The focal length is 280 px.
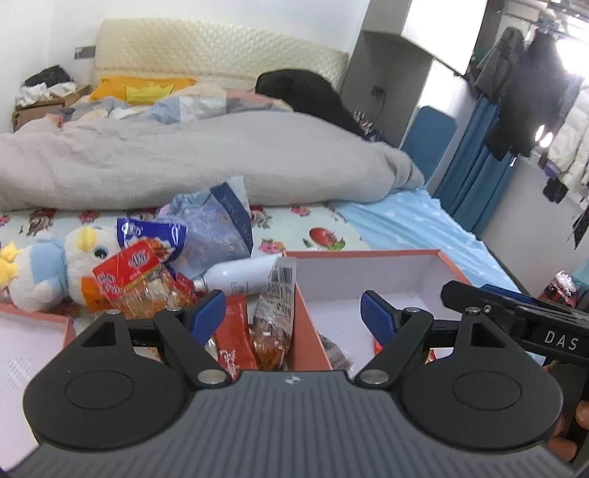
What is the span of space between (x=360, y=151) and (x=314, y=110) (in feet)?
1.231

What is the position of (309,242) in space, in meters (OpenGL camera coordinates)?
(0.035, -0.025, -0.604)

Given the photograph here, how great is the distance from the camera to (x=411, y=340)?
0.075 m

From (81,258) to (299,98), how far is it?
1.083 m

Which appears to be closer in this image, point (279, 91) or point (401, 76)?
point (279, 91)

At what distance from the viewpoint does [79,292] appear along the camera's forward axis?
11.01 inches

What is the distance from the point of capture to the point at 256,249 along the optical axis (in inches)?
21.32

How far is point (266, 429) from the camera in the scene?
0.043m

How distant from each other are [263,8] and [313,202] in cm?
161.8

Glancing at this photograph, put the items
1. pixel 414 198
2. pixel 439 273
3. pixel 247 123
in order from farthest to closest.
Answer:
pixel 414 198
pixel 247 123
pixel 439 273

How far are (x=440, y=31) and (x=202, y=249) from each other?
6.708 feet

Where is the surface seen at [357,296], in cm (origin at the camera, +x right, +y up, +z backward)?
(11.9, -12.2, -49.5)

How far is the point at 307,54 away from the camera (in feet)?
5.460

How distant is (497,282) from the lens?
67.3 cm

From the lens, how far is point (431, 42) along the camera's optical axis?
137.8 centimetres

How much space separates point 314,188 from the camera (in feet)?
2.321

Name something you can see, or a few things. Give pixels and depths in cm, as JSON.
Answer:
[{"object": "shared orange box", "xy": [368, 254], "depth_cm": 43.6}, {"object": "bed", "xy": [423, 228], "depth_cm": 81.8}]

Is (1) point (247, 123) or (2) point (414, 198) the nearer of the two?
(1) point (247, 123)
